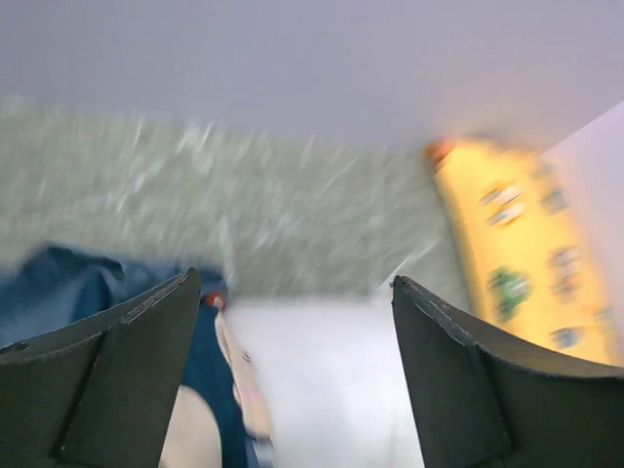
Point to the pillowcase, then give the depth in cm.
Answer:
(58, 293), 37.2 cm

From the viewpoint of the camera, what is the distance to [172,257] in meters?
0.52

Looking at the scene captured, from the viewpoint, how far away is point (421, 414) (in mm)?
113

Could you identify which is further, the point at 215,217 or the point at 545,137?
the point at 545,137

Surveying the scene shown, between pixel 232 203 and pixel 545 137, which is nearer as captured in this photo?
pixel 232 203

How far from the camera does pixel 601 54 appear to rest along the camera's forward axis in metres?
0.59

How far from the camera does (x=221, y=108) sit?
60.5 centimetres

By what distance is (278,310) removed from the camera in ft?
1.72

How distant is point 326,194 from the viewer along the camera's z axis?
0.65m

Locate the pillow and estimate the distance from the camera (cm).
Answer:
(322, 381), 47.8 cm

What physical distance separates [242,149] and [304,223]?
0.16m

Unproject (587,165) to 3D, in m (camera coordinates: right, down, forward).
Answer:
(0.558, -0.144, 0.760)

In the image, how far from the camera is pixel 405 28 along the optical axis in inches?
19.98

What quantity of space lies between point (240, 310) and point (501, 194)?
0.51 m

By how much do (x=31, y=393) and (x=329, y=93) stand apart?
0.60 metres

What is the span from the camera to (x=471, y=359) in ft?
0.25

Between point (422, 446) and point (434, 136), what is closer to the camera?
point (422, 446)

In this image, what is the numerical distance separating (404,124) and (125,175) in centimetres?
47.8

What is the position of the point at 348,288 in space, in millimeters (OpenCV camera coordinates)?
(59, 81, 597)
